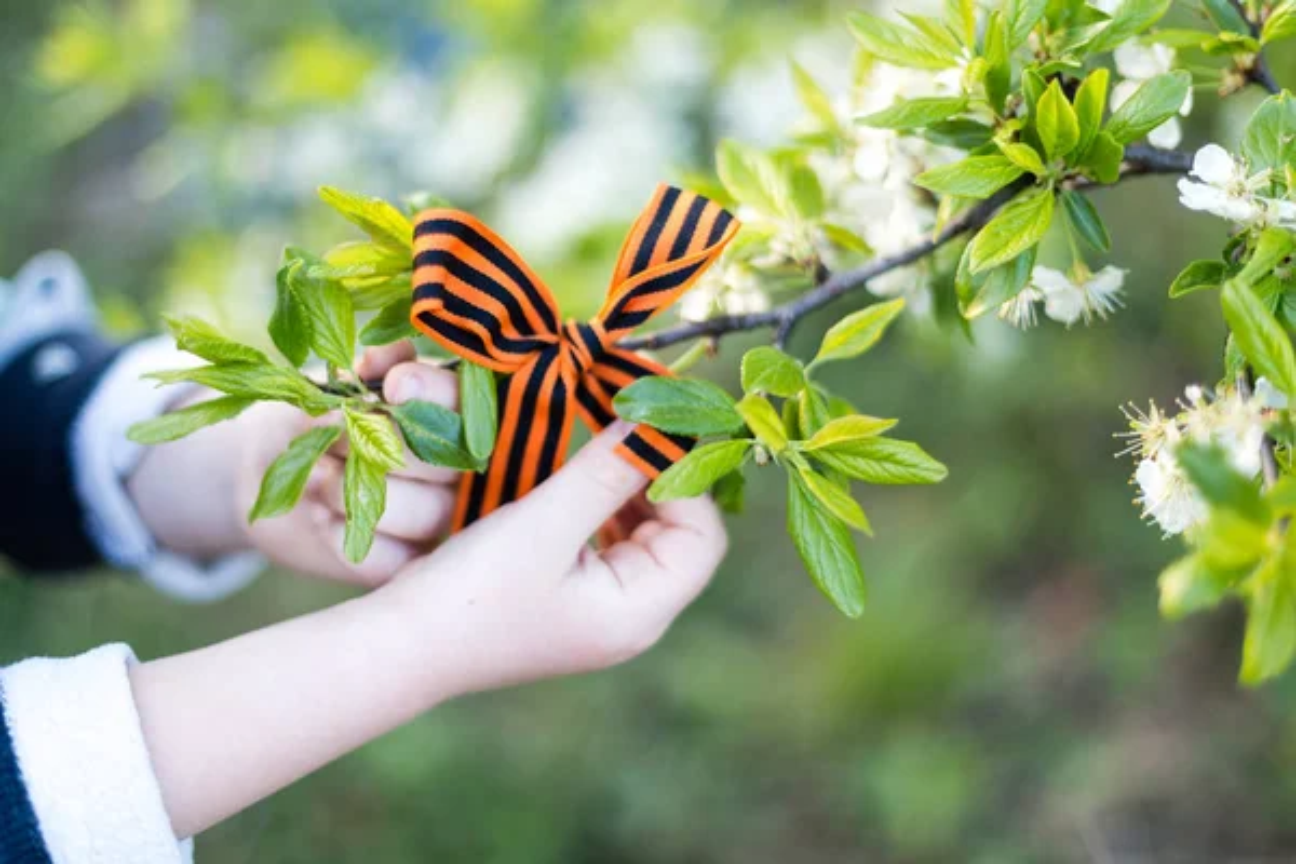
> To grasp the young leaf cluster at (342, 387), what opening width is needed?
Roughly 0.101 metres
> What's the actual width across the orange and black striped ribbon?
Roughly 0.100 metres
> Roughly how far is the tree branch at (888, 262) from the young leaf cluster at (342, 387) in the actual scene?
Roughly 0.169 metres
